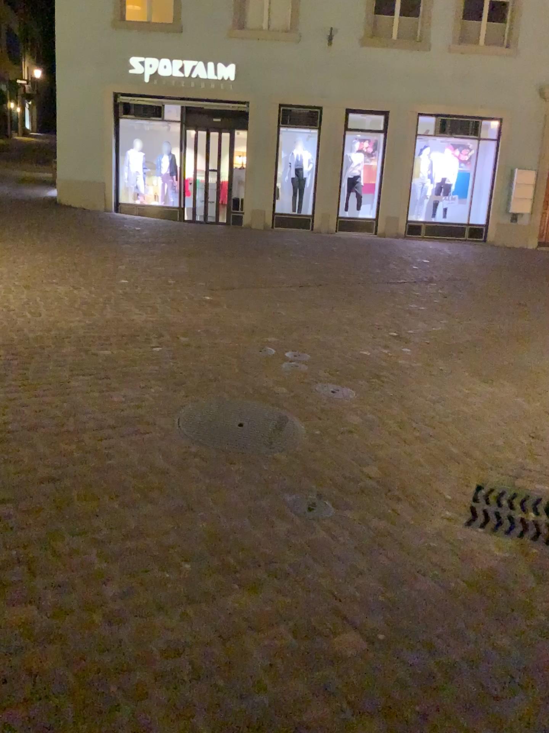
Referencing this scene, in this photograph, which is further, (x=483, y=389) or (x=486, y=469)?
(x=483, y=389)

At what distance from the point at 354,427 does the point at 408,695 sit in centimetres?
195

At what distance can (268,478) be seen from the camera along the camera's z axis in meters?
2.84

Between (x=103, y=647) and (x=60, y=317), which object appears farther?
(x=60, y=317)

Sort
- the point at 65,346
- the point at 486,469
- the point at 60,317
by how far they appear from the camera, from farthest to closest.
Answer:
the point at 60,317 → the point at 65,346 → the point at 486,469

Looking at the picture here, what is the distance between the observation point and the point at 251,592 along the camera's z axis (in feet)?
6.64

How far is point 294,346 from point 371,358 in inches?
24.5

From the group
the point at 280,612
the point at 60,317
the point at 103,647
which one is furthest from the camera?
the point at 60,317

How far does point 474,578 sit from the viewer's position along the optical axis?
2.25 m

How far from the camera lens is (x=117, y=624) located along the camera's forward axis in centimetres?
181

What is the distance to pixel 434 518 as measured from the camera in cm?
267

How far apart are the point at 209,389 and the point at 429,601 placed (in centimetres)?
207

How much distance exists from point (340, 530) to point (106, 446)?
1.19 m

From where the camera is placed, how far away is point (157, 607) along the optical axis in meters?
1.90

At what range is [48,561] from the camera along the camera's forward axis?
206 centimetres

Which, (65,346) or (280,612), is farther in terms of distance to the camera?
(65,346)

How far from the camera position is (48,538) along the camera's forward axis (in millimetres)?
2174

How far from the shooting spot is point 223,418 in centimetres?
342

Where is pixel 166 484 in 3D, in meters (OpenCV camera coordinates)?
(-0.47, 0.55, 2.65)

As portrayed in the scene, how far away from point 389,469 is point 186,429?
1.07 meters

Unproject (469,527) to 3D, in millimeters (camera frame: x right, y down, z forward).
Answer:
(852, 733, 2641)

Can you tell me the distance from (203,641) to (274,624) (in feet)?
0.77

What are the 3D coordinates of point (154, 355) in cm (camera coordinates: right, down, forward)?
(-85, -2, 431)
